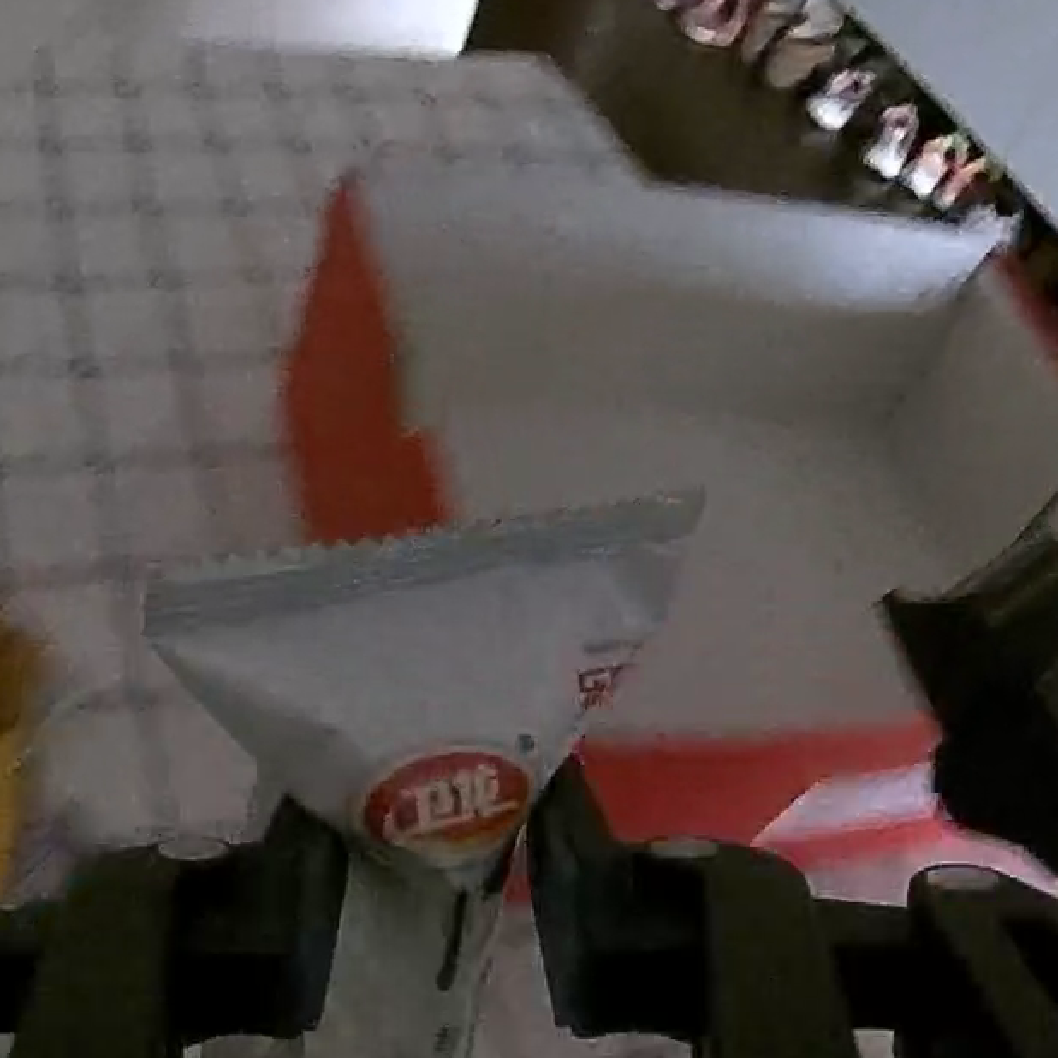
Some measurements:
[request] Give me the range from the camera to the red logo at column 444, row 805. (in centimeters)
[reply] It's 11.6 centimeters away.
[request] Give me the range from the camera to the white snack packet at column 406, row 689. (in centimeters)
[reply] Around 12.1 centimeters.
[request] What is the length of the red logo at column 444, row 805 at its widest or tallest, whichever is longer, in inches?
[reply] 0.6 inches, roughly.
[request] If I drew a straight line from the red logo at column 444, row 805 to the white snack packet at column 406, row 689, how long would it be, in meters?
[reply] Straight line: 0.012 meters.
